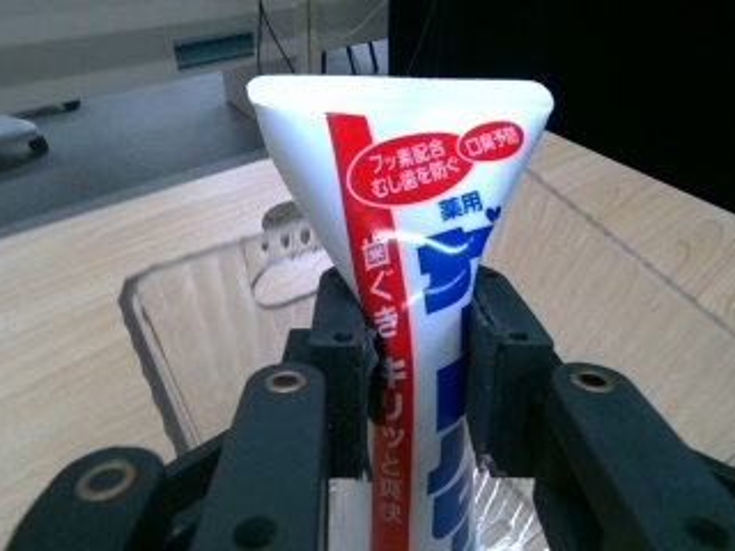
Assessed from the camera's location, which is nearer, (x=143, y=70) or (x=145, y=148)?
(x=143, y=70)

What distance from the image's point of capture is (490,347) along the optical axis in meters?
0.08

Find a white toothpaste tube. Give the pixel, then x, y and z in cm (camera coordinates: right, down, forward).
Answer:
(409, 216), at (0.7, -1.0, 8.3)

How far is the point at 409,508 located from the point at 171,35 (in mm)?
1342

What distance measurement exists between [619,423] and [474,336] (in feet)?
0.10

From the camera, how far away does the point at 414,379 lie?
0.09m

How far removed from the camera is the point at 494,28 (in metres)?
1.05

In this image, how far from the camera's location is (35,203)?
1358mm

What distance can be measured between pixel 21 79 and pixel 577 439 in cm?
132.0

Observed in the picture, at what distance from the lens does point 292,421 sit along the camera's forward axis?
0.06 meters

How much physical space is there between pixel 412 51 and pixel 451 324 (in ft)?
4.46

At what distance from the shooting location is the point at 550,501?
74 mm

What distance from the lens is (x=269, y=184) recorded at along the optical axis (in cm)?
34.9

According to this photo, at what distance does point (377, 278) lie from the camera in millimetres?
86

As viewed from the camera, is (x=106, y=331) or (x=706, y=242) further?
(x=706, y=242)

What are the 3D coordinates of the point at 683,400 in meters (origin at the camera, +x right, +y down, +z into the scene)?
(0.086, 0.034, 0.137)

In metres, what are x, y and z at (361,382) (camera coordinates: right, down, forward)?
(-0.001, 0.017, 0.080)

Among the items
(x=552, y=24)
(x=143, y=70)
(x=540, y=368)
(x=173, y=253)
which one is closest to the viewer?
(x=540, y=368)
